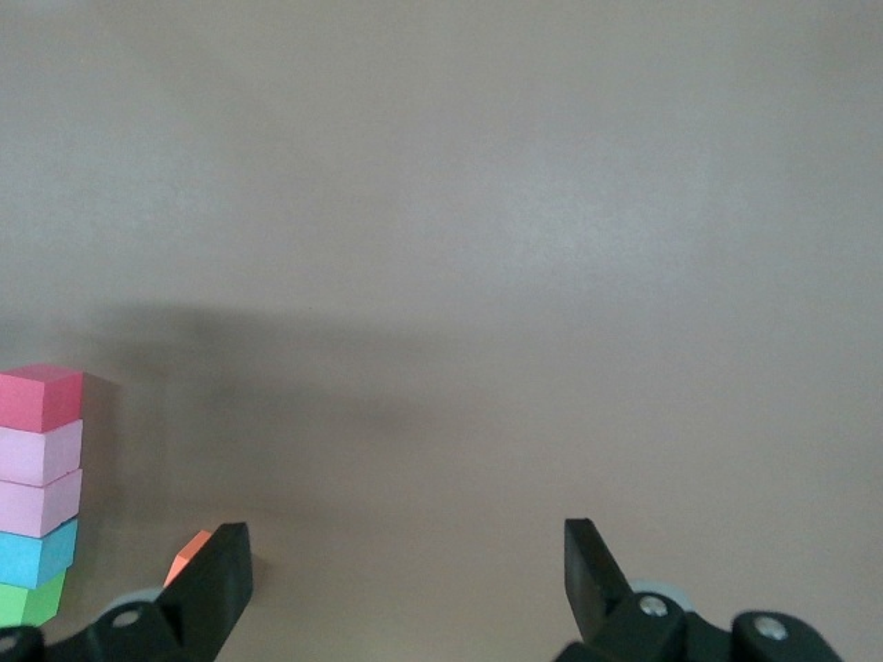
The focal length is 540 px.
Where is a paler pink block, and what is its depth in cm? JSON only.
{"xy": [35, 458], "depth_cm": 59.8}
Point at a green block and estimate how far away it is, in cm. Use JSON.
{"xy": [32, 600], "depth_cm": 62.8}
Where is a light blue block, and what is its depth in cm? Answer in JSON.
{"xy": [32, 562], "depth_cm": 61.2}
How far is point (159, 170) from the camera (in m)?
0.62
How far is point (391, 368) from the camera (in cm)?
62.8
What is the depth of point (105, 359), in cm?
64.9
